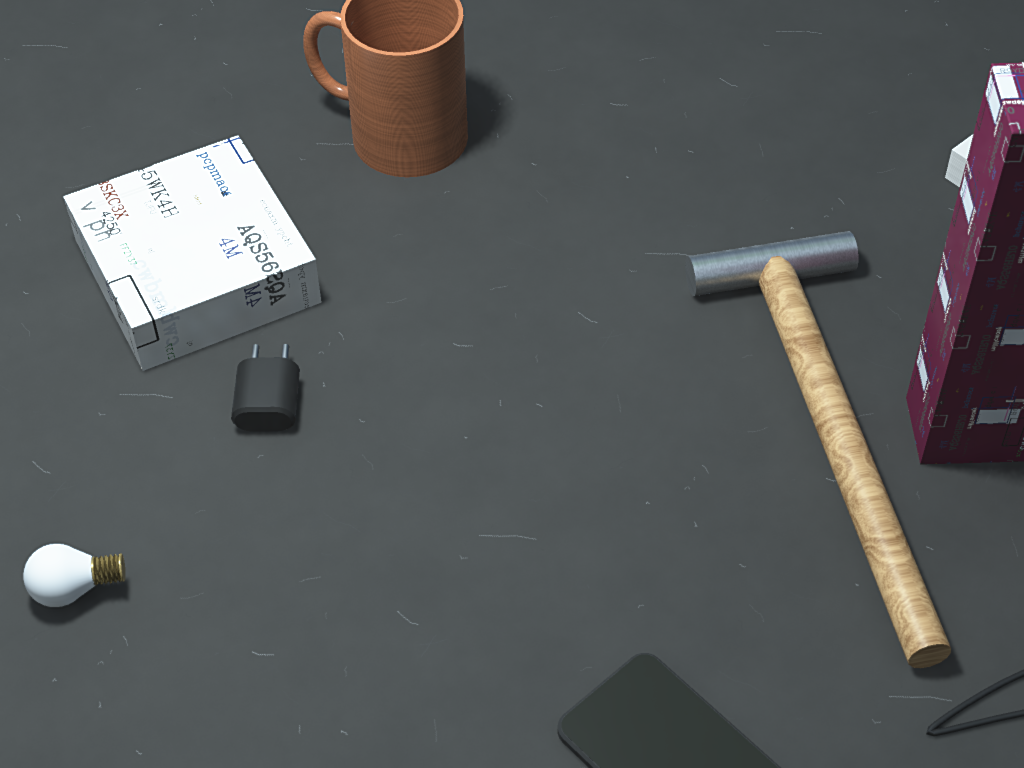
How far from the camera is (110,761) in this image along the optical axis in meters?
0.978

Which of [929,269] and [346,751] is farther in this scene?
[929,269]

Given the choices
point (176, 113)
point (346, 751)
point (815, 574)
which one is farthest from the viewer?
point (176, 113)

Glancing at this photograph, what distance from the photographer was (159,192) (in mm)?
1193

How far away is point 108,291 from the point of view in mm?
1160

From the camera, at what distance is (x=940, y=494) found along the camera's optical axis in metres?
1.086

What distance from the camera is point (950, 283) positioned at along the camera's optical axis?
101.5 cm

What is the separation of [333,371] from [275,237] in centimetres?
9.6

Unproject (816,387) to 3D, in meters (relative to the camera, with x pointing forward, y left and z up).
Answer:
(1.109, -0.187, -0.002)

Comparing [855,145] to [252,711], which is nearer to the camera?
[252,711]

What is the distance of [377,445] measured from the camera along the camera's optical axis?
111.3 cm

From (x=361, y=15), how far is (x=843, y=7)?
38.4cm

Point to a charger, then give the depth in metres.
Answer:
(265, 392), 1.110 metres

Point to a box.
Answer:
(193,251)

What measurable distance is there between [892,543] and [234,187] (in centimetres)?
48.6

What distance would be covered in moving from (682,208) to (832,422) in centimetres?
22.1

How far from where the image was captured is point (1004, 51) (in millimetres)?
1340

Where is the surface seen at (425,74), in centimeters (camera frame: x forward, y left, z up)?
(119.3, 5.7, 20.5)

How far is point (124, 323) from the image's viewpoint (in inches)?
45.07
